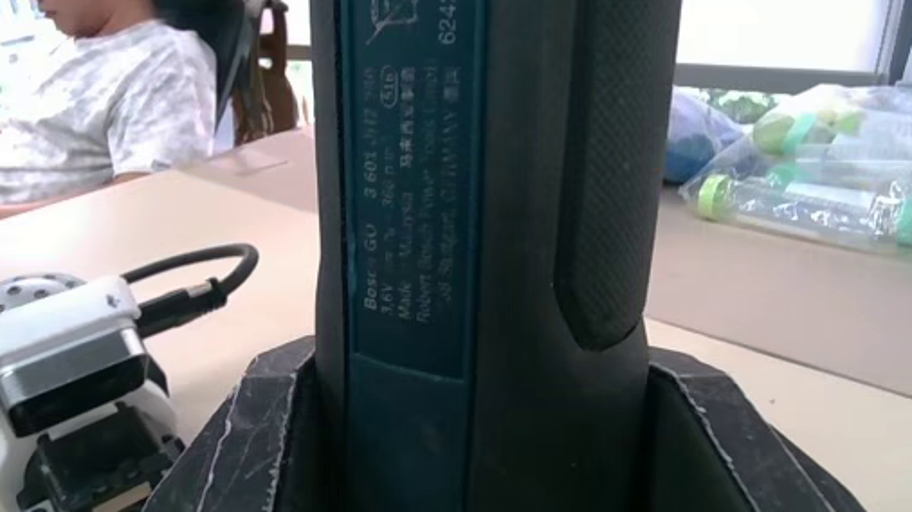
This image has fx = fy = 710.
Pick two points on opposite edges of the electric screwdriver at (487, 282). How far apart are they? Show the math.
Physical span ≈ 3.3 cm
Edges: (319, 282), (647, 282)
Span in the image = 647 - 319 = 328 px
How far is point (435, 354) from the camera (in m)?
0.067
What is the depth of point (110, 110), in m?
1.136
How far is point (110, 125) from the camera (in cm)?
113.7
